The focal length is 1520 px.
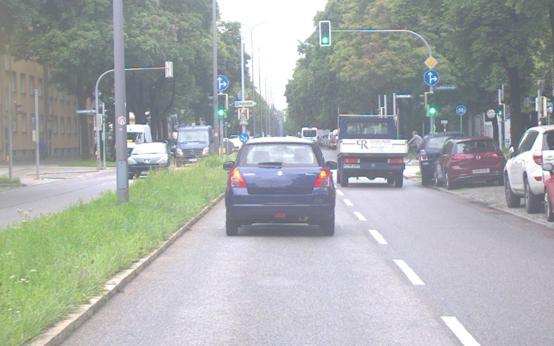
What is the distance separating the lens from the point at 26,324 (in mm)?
10193

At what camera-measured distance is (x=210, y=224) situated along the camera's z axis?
26.0m

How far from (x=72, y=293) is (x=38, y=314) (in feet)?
4.89

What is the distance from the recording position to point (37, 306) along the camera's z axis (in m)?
10.7

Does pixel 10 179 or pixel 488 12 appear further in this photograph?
pixel 10 179

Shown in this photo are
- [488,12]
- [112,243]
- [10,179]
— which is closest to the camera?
[112,243]

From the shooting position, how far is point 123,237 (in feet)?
57.3

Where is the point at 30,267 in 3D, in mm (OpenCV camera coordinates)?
(-2103, 798, 13000)

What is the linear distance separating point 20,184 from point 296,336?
145ft

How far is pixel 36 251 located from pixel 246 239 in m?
8.19

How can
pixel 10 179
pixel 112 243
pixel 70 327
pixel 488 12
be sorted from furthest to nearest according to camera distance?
pixel 10 179 → pixel 488 12 → pixel 112 243 → pixel 70 327

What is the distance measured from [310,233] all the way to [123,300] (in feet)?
33.2

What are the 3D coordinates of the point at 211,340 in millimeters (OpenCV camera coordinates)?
(-488, 1242, 11340)

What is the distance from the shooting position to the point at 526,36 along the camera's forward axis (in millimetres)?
43989

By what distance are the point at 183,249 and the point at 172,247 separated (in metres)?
1.06

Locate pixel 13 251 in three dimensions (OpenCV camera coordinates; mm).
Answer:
(-2430, 722, 14086)

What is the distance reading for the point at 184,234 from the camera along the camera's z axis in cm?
2135

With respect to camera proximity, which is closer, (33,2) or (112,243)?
(112,243)

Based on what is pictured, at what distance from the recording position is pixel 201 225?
24.3 metres

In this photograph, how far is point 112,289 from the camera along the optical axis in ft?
44.3

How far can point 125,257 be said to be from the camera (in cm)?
1540

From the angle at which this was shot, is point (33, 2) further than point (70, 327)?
Yes

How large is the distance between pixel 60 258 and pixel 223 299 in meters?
1.58
